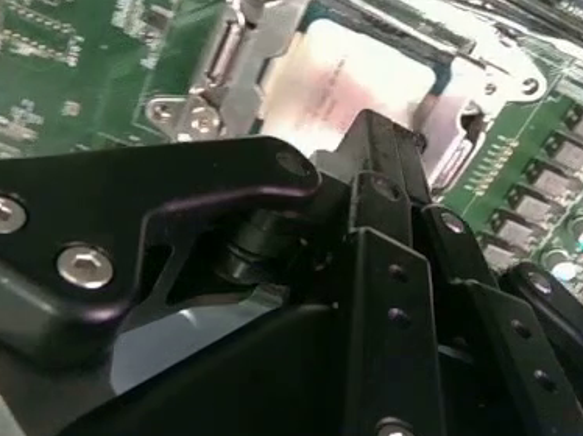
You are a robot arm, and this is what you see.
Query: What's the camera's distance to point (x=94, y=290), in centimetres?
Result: approximately 7.3 centimetres
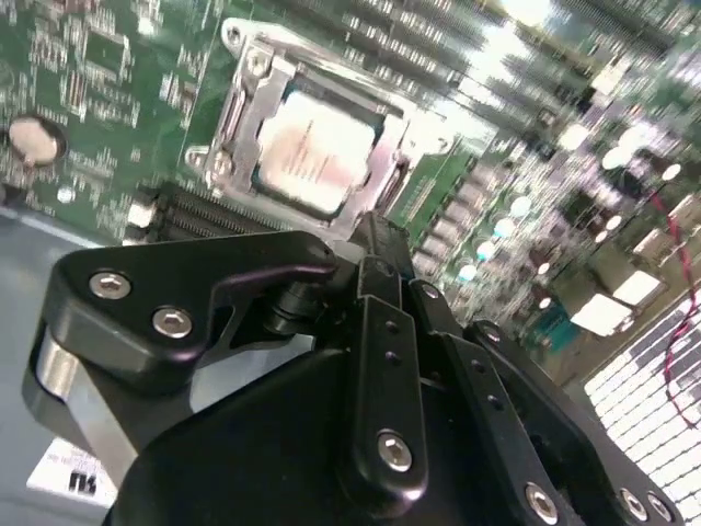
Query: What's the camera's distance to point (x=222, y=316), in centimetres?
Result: approximately 9.7 centimetres
